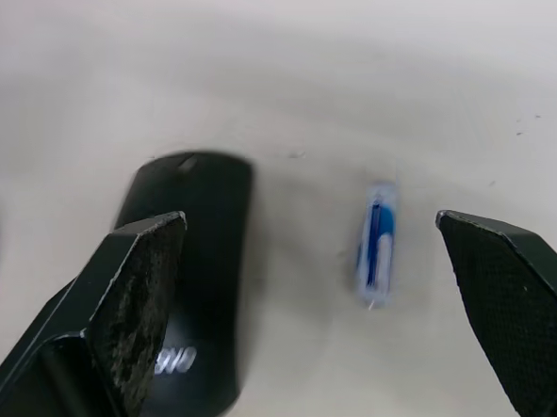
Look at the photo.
Q1. The battery @ <375, 244> closer than 10 centimeters to the lens?
A1. nope

Q2. What's the camera-distance offset of the spot at pixel <170, 252> beyond the spot at pixel <527, 366>? Measure in centimeters.
A2. 2.2 centimeters

Q3. Let me know the depth of the spot at pixel <277, 294>. Measure in centimeters.
A3. 15.2 centimeters

